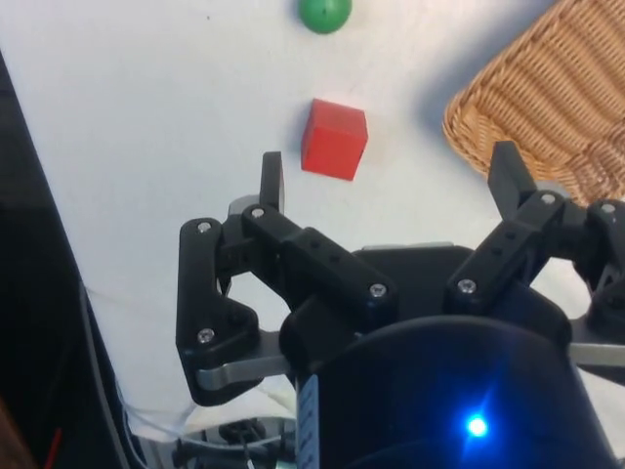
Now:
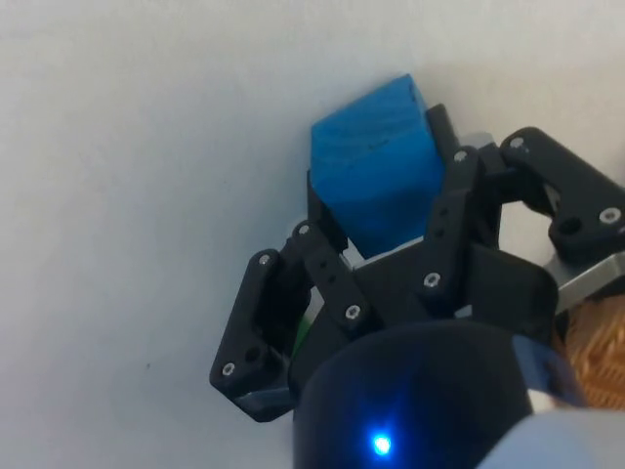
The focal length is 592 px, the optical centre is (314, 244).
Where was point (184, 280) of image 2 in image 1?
out of view
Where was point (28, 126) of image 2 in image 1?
out of view
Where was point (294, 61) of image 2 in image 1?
out of view
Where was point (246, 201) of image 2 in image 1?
out of view
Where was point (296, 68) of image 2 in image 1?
out of view
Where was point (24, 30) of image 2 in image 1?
out of view
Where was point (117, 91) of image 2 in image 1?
out of view
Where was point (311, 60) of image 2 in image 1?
out of view
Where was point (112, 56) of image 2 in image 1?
out of view
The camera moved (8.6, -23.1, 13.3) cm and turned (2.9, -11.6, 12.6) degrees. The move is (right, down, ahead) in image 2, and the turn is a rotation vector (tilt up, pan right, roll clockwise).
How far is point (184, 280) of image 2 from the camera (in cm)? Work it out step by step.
Same point in image 1: out of view, so can't triangulate
Depth ~ 34.1 cm
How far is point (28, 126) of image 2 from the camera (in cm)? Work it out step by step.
Same point in image 1: out of view, so can't triangulate
Depth ~ 28.1 cm
